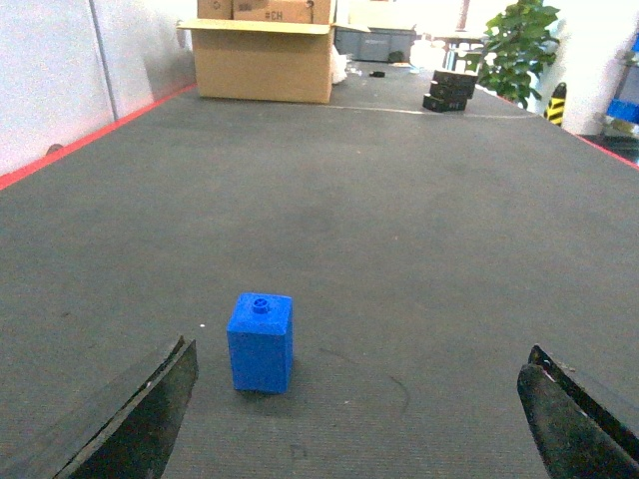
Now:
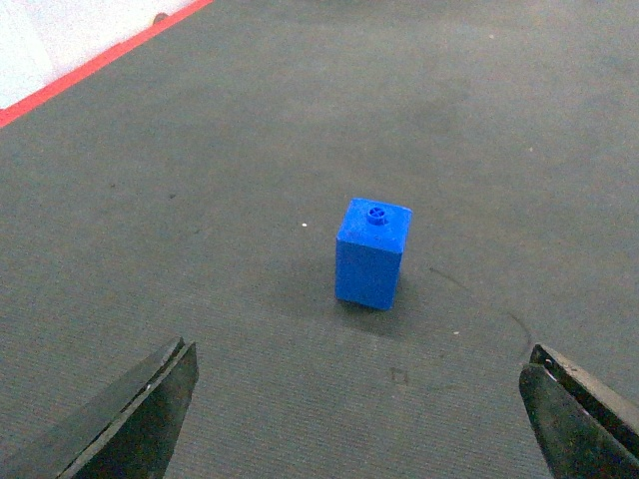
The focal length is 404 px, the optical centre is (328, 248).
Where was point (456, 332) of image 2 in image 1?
[347, 402]
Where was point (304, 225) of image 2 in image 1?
[201, 325]
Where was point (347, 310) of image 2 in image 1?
[246, 399]
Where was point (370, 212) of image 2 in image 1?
[255, 303]
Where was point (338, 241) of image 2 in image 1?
[229, 333]
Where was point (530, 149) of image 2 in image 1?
[396, 238]
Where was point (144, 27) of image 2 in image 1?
[36, 157]
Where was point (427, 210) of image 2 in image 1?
[314, 298]
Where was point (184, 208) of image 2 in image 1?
[78, 324]
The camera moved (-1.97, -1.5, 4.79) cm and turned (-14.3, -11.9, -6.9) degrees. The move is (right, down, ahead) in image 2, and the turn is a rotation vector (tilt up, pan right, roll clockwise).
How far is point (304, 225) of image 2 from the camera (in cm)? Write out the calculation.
Same point in image 1: (201, 325)
Lens distortion: small
With the camera's turn undone = (201, 325) rotated by (14.3, 11.9, 6.9) degrees = (288, 212)
Parallax in x = 288 - 304 = -16 px
Pixels from centre = 288 - 328 = -40 px
Depth = (focal length × move right - pixels from centre × move ahead) / parallax = (404 × (-1.97) - (-40) × 4.79) / (-16) = (-795.88 - (-191.6)) / (-16) = -604.28 / (-16) = 37.8 cm
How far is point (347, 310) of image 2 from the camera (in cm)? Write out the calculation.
Same point in image 1: (246, 399)
Lens distortion: small
With the camera's turn undone = (246, 399) rotated by (14.3, 11.9, 6.9) degrees = (323, 285)
Parallax in y = 285 - 310 = -25 px
Pixels from centre = 285 - 248 = 37 px
Depth = (focal length × move down - pixels from centre × move ahead) / parallax = (404 × (-1.5) - 37 × 4.79) / (-25) = (-606 - 177.23) / (-25) = -783.23 / (-25) = 31.3 cm
